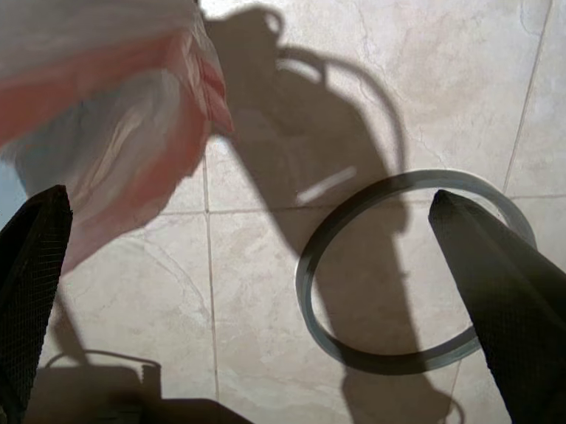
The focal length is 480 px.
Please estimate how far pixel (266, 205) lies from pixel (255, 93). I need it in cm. 11.2 centimetres
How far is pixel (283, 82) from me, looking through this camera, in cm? 43.3 centimetres
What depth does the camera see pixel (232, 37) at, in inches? 16.2 inches
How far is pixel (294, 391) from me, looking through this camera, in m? 0.605 metres
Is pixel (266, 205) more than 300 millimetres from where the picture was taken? Yes
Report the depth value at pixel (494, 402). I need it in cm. 66.2 centimetres
